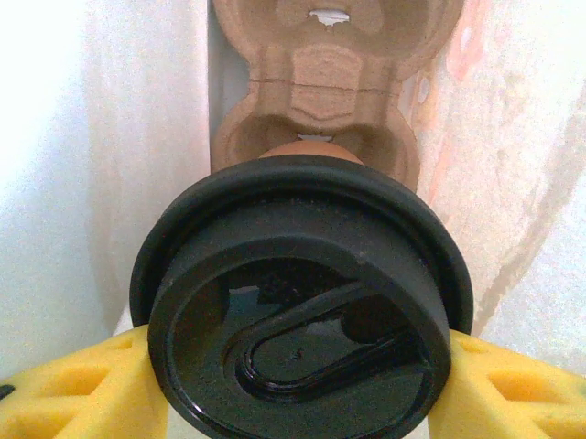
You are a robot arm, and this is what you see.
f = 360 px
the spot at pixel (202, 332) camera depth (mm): 76
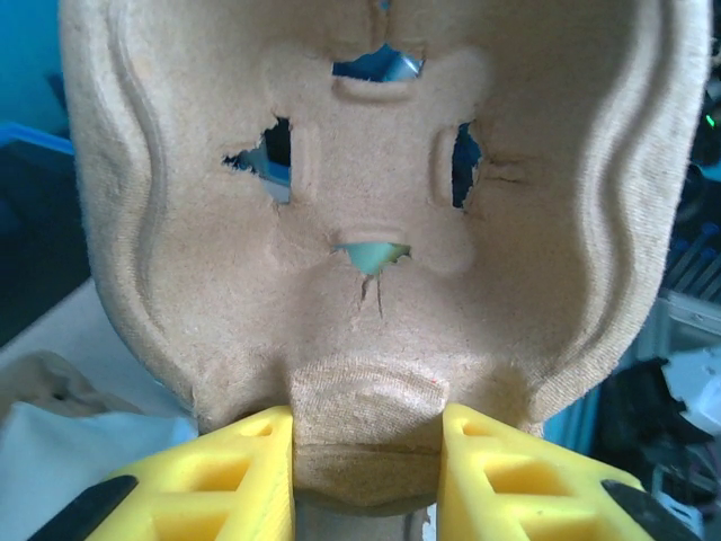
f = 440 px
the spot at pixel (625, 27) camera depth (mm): 66
